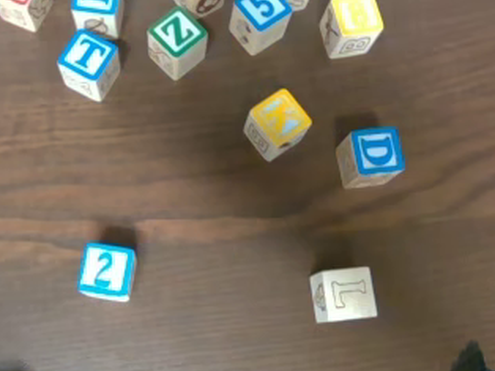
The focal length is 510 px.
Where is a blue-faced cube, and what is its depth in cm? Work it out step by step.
Position in the image: (109, 261)
Endpoints: (102, 299), (111, 244)
Apparent span = √((111 − 102)² + (299 − 244)²) = 56 px
Physical span ≈ 3.3 cm
Distance from the camera = focal length × physical span / apparent span = 510 × 3.3 / 56 = 30.1 cm
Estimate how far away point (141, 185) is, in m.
0.347
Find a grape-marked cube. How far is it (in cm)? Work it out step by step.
Position in the image: (368, 152)
Endpoints: (337, 164), (401, 151)
Apparent span = √((401 − 337)² + (164 − 151)²) = 65 px
Physical span ≈ 4.0 cm
Distance from the camera = focal length × physical span / apparent span = 510 × 4.0 / 65 = 31.4 cm
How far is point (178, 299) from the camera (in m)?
0.331
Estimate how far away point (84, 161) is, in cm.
35.0
